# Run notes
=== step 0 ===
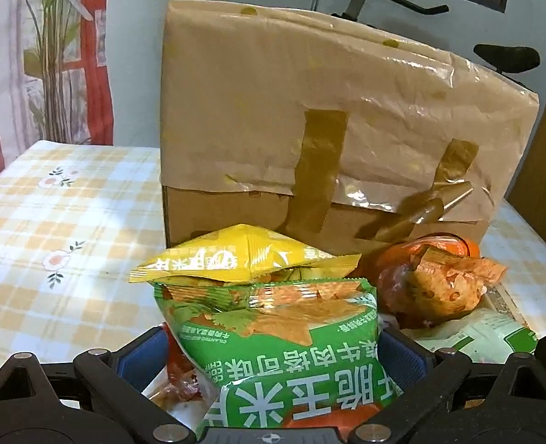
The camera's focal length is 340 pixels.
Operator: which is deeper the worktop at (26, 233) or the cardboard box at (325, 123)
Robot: The worktop.
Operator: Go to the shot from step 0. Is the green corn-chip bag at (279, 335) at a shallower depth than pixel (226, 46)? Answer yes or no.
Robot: Yes.
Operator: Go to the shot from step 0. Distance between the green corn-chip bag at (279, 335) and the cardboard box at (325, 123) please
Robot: 14.9 centimeters.
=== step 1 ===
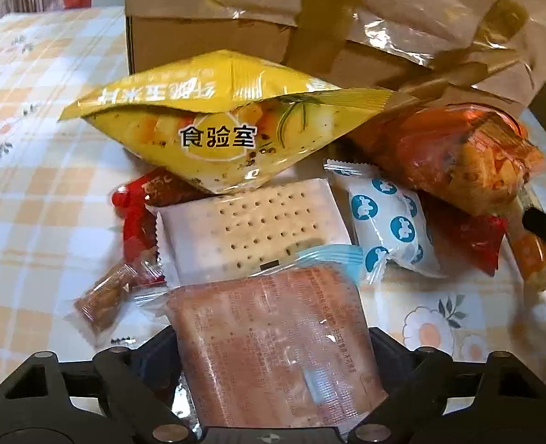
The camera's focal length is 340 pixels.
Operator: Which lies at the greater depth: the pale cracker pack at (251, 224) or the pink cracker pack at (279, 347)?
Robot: The pale cracker pack.
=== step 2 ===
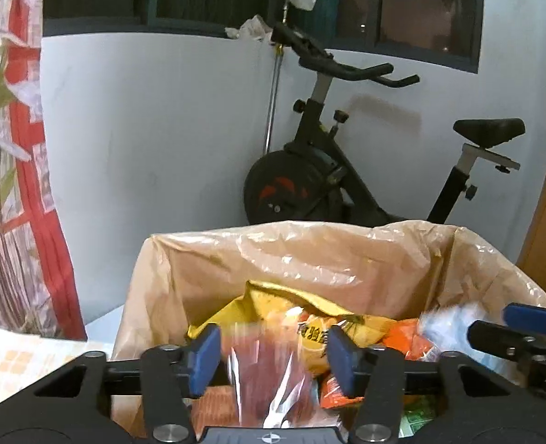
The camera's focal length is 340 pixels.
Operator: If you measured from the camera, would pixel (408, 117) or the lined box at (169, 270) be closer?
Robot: The lined box at (169, 270).
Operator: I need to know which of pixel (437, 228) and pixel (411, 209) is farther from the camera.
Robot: Pixel (411, 209).
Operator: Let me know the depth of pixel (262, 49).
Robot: 143.9 centimeters.
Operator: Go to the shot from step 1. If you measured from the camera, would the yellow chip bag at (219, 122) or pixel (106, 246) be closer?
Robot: The yellow chip bag at (219, 122).
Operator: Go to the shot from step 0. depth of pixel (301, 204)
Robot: 25.2 centimeters.
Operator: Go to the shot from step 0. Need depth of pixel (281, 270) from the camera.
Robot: 18.8 centimeters.
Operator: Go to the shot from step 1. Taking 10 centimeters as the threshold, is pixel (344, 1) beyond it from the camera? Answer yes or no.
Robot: Yes.
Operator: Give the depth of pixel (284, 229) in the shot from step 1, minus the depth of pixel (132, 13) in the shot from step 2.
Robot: -86.1 centimeters.
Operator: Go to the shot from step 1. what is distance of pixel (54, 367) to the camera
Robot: 7.5 centimeters.
